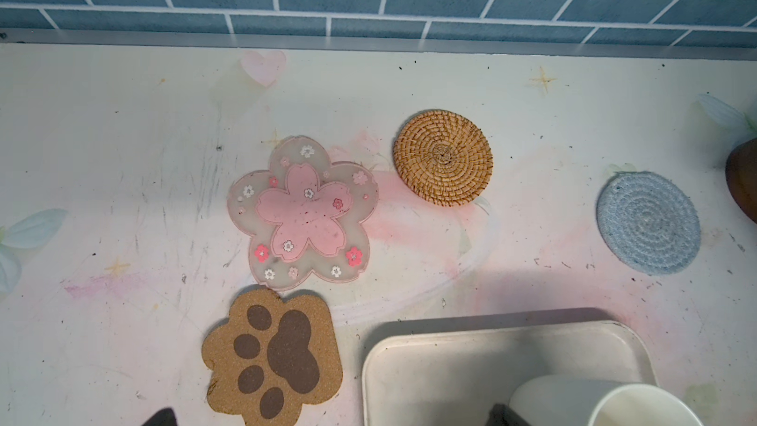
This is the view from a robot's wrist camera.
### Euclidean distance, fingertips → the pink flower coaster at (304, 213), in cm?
24.2 cm

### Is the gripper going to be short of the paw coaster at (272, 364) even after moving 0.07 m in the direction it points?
Yes

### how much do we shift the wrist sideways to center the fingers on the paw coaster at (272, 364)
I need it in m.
0.051 m left

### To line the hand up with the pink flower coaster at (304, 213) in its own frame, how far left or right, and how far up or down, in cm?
2.5 cm left; 4.0 cm down

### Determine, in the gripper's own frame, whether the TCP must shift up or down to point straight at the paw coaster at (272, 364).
Down

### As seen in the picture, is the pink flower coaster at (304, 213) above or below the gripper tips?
Above

